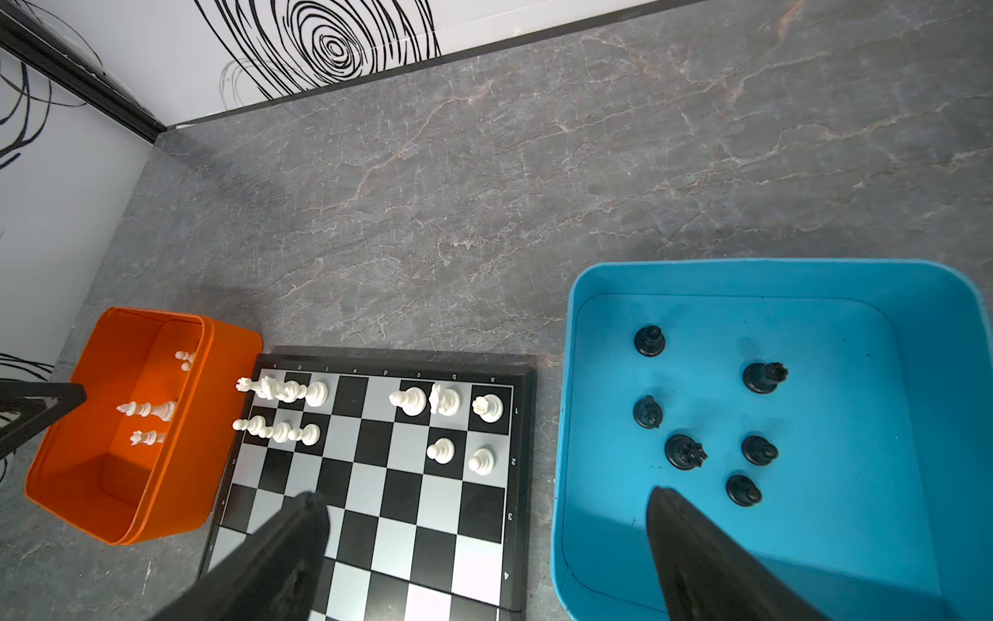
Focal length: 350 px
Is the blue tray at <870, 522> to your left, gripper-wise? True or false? false
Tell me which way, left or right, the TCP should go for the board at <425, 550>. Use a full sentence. To center on the board at <425, 550>, the arm must translate left.
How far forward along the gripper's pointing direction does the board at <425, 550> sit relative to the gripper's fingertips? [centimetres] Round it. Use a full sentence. Measured along the approach axis, the fingertips are short of the board at <425, 550> by 8 centimetres.
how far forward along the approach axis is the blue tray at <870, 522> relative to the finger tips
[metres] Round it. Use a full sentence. To be level with the blue tray at <870, 522>, the gripper must still advance 0.05 metres.
